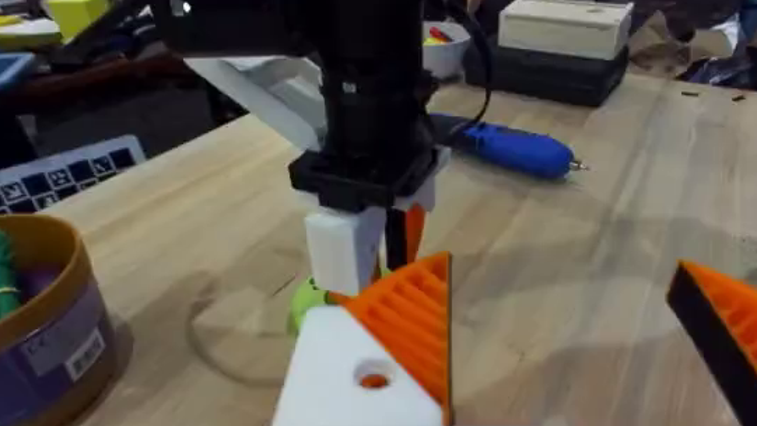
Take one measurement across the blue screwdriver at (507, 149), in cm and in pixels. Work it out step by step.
True size ≈ 4.4 cm
Edge pixels: (503, 166), (512, 130)
Size in pixels = √((512 − 503)² + (166 − 130)²) = 37 px
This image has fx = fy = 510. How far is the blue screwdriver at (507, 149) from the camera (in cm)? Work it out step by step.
Distance = focal length × true size ÷ size in pixels = 510 × 4.4 ÷ 37 = 60.6 cm
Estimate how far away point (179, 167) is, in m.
0.631
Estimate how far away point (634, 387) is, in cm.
35.5
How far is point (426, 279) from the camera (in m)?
0.175
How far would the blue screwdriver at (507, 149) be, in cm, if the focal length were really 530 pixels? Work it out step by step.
Distance = focal length × true size ÷ size in pixels = 530 × 4.4 ÷ 37 = 63.0 cm
